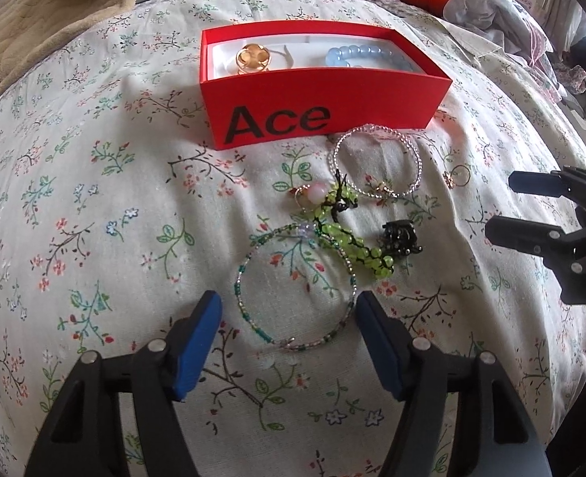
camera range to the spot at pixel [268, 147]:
15.9 cm
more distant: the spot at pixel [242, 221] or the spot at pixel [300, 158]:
The spot at pixel [300, 158]
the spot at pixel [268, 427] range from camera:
8.9 cm
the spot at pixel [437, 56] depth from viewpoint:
31.1 cm
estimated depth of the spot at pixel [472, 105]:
22.7 cm
